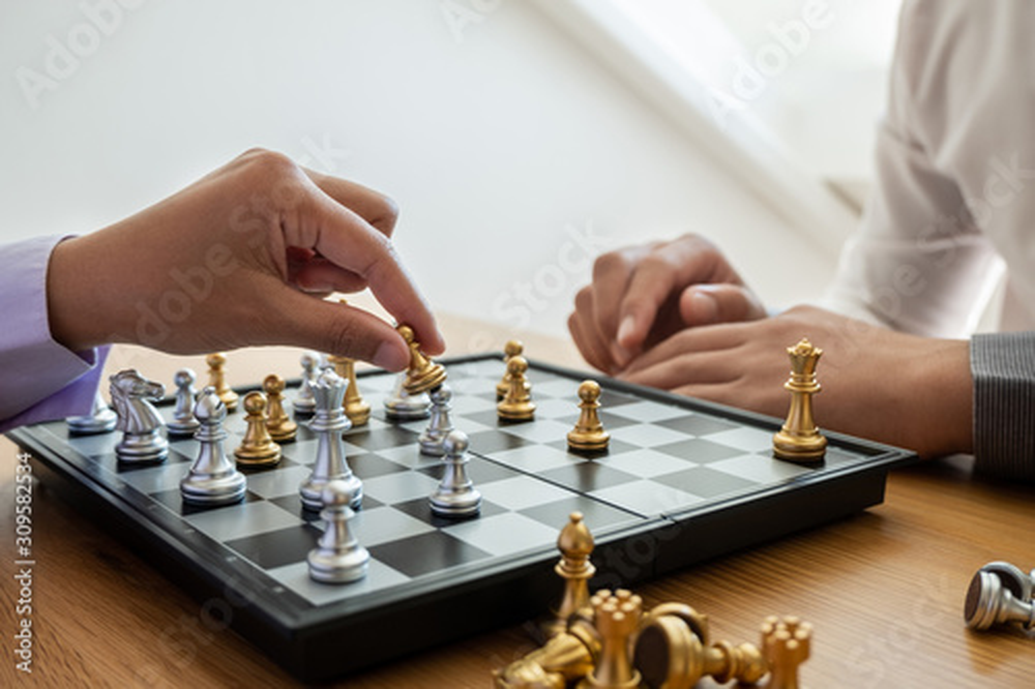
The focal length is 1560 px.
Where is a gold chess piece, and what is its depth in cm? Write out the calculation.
Pixel: (690, 650)
Endpoints: (636, 638), (764, 671)
Apparent span = sqrt((764 - 636)^2 + (671 - 638)^2) = 132 px
True span: about 4.0 cm
Distance = focal length * true span / apparent span = 1560 * 4.0 / 132 = 47.3 cm
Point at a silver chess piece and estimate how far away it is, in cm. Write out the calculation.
Pixel: (330, 441)
Endpoints: (319, 507), (330, 369)
Apparent span = sqrt((330 - 319)^2 + (507 - 369)^2) = 138 px
True span: about 5.4 cm
Distance = focal length * true span / apparent span = 1560 * 5.4 / 138 = 61.0 cm
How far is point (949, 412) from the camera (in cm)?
72.5
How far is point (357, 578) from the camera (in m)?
0.504
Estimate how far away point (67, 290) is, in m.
0.649
